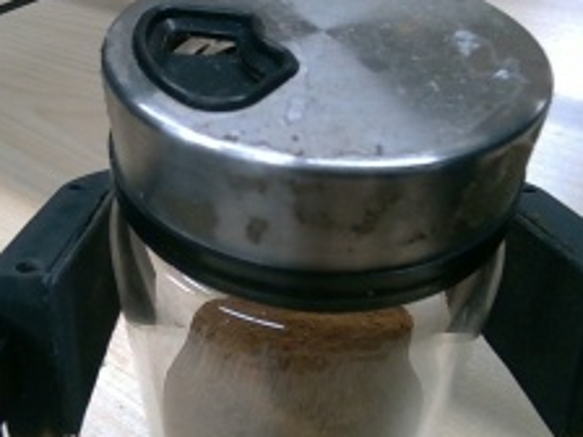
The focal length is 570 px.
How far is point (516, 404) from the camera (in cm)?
16.8
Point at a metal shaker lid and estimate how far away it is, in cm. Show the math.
Position in the image: (331, 89)
Opposite edges: (113, 128), (537, 128)
Span in pixels = 537 − 113 = 424 px
Real span ≈ 4.1 cm
Distance = focal length × real span / span in pixels = 570 × 4.1 / 424 = 5.5 cm
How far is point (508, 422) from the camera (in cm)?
16.4
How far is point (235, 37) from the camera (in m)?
0.061
